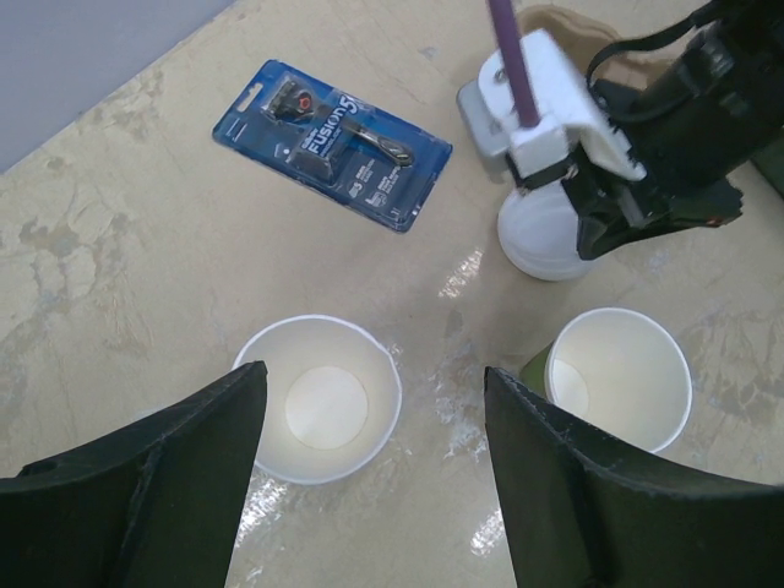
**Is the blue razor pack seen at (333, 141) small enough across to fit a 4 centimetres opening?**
nope

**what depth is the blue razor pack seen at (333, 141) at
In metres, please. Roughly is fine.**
0.40 metres

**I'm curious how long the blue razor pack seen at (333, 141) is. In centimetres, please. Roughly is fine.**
20 centimetres

